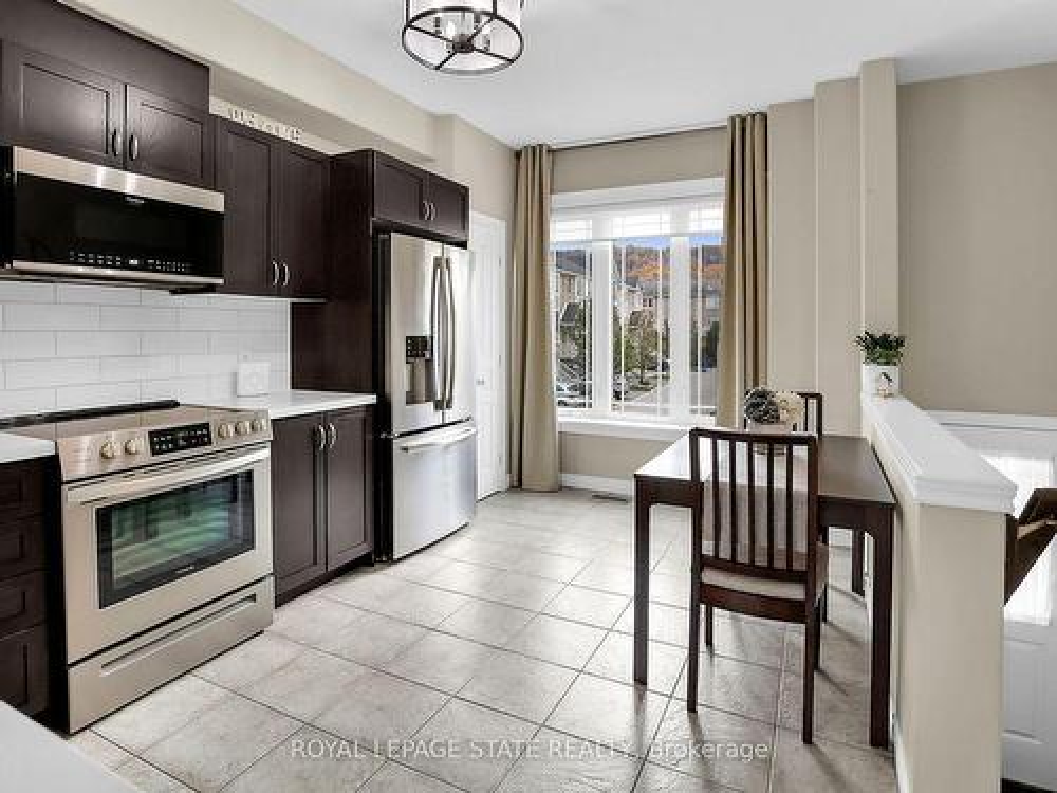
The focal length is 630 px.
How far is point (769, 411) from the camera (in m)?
2.822
